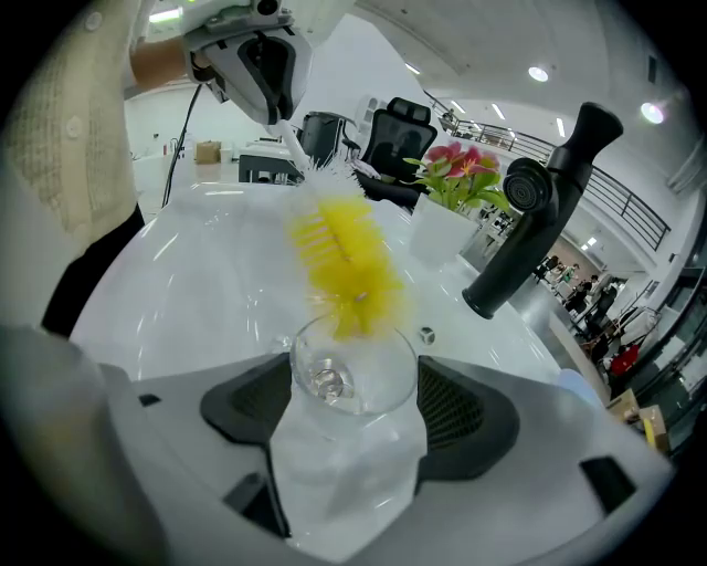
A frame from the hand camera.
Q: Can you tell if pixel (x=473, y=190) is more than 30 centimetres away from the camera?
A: no
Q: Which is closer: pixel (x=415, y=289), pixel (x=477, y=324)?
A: pixel (x=477, y=324)
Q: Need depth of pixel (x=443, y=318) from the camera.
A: 15.3 centimetres
